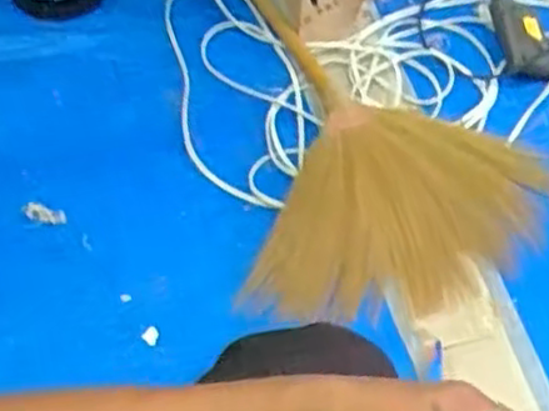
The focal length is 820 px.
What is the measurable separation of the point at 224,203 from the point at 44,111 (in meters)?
0.349

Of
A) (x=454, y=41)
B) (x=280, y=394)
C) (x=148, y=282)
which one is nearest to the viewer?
(x=280, y=394)

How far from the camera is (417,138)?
124.3 cm

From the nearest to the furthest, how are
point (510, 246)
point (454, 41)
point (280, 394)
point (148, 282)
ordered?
point (280, 394)
point (148, 282)
point (510, 246)
point (454, 41)

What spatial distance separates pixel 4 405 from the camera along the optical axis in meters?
0.474

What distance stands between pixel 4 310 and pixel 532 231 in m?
0.778

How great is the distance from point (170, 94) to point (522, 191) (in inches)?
22.70

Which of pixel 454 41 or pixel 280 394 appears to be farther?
pixel 454 41

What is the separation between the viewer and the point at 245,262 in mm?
1126

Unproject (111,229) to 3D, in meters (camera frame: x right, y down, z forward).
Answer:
(-0.237, 0.035, 1.209)

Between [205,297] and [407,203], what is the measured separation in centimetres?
35.6

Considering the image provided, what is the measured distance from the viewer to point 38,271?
45.30 inches

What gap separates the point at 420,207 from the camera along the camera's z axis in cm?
125.2

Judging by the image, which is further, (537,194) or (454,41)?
(454,41)

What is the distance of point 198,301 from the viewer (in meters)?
1.100

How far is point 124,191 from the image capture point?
4.099ft

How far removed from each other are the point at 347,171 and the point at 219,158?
0.643 ft

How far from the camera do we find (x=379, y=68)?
1.352 metres

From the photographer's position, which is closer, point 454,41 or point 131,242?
point 131,242

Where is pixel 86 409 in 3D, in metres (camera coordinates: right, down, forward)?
(-0.108, 0.118, 0.476)

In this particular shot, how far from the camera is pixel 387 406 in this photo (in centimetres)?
50.0

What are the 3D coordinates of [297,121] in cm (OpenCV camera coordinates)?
(3.6, -13.1, 128.5)

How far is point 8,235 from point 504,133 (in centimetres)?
78.8
